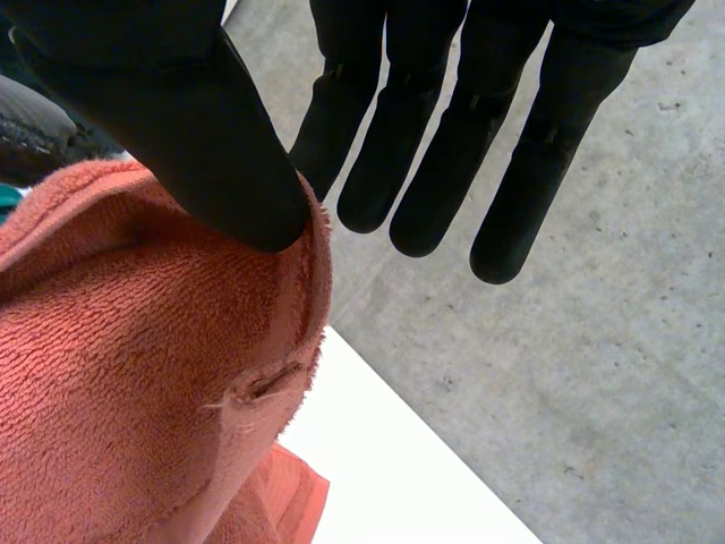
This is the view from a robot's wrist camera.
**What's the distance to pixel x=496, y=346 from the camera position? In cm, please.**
Around 67.4 cm.

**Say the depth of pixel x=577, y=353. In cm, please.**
Around 62.8 cm.

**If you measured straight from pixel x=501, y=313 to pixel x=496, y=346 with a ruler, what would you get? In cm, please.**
Around 5.0 cm.

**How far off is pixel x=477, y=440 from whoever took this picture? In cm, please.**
Around 68.1 cm.

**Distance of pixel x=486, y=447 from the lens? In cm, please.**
Around 67.6 cm.

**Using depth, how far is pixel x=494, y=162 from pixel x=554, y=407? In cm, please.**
Around 37.1 cm.

